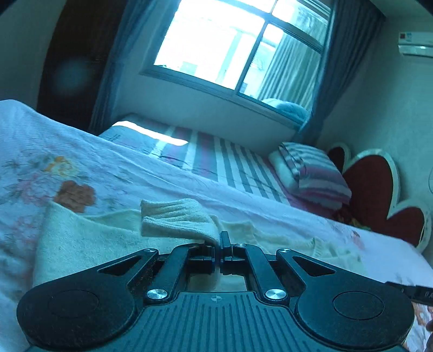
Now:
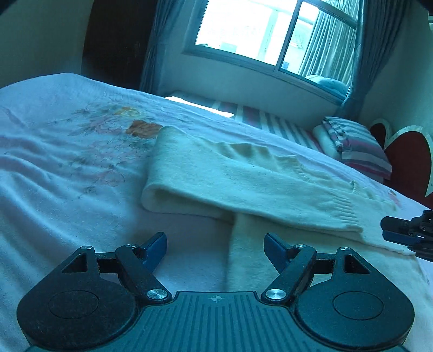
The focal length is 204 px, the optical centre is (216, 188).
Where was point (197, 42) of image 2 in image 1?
[155, 63]
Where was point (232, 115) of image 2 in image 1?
[185, 142]
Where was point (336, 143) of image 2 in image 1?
[293, 170]
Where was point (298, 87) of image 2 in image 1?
[256, 112]
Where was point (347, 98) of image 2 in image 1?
[306, 123]
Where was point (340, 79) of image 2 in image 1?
[298, 102]
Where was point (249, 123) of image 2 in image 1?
[203, 151]
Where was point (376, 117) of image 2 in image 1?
[334, 141]
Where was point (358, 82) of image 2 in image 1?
[318, 106]
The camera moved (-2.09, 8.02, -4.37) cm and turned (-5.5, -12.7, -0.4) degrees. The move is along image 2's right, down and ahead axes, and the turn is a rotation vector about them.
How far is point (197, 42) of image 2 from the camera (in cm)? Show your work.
In image 1: (155, 63)
Lens distortion: too large to triangulate
Depth by eye: about 158.1 cm
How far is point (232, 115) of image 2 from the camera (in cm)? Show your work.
In image 1: (185, 142)
Lens distortion: small
Corrected for the turn = (185, 142) rotated by (5.5, 12.7, 0.4) degrees = (231, 121)
Shift in y = 121 - 115 = 6 px, too small to triangulate
Depth by eye: about 149.9 cm
